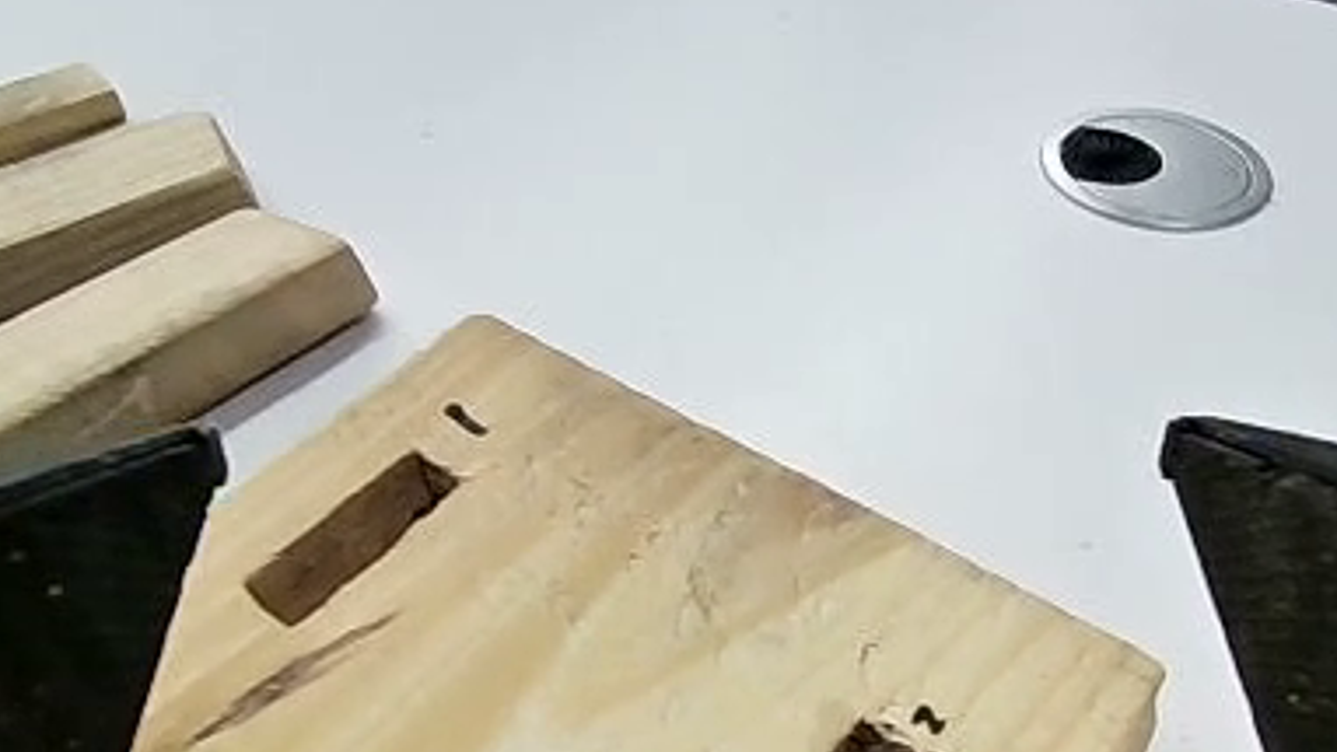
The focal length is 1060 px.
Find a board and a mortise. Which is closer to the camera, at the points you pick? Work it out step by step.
Board: at (526, 655), depth ≈ 15.0 cm
Mortise: at (355, 536), depth ≈ 17.2 cm
Compare the depths: 15.0 < 17.2
Closer: board
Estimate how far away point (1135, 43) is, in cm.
33.1
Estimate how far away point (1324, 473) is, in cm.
7.5
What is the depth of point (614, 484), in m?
0.173
